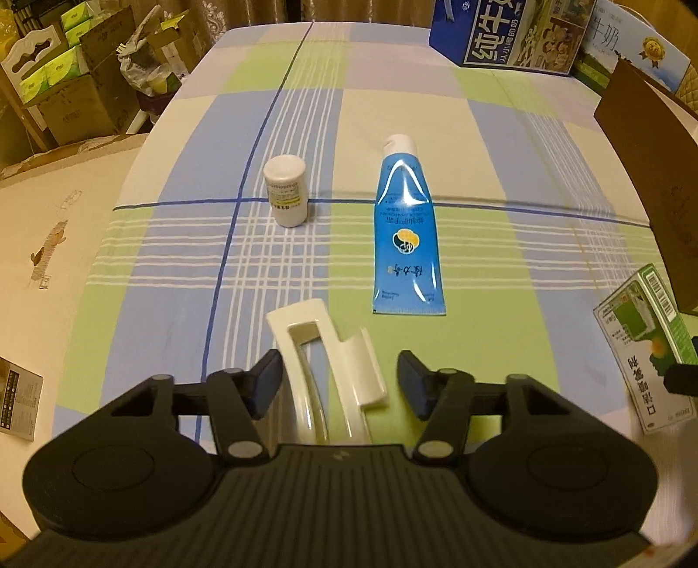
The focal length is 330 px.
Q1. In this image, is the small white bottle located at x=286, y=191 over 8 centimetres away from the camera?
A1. yes

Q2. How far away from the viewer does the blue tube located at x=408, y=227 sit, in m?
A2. 0.215 metres

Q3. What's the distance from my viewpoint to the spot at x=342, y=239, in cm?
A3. 22.3 centimetres

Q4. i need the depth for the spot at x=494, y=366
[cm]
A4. 17.8 centimetres

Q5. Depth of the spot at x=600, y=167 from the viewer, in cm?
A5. 28.3 centimetres

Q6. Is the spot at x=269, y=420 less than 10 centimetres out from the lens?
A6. no

